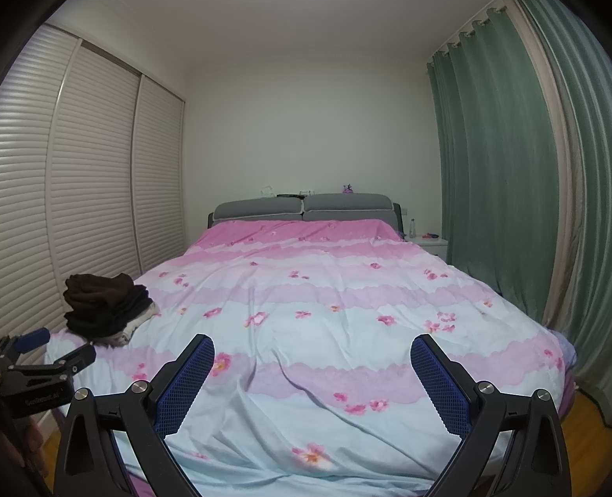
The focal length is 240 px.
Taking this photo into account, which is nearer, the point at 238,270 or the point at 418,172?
the point at 238,270

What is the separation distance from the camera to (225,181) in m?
2.517

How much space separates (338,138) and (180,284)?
7.045ft

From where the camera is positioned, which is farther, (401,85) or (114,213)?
(401,85)

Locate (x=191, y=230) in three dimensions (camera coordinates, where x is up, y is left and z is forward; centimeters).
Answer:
(22.8, 135.9, 262.5)

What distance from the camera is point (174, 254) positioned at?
2357mm

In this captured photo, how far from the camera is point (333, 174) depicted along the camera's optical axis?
8.098 feet

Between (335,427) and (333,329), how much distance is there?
0.313 m

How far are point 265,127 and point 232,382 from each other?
8.419 ft

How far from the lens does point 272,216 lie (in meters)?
2.234

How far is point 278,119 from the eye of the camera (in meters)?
2.370

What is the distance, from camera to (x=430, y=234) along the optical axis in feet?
8.277

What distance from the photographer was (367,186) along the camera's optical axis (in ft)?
8.105

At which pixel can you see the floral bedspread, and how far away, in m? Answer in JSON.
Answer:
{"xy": [328, 315], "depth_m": 0.690}

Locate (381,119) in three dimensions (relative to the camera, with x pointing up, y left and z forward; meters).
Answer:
(1.441, -0.821, 2.298)

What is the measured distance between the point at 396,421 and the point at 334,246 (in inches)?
47.23

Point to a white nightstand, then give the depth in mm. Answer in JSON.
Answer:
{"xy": [428, 243], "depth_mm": 2369}

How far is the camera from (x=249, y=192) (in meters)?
2.534

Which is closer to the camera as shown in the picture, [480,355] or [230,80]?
[480,355]
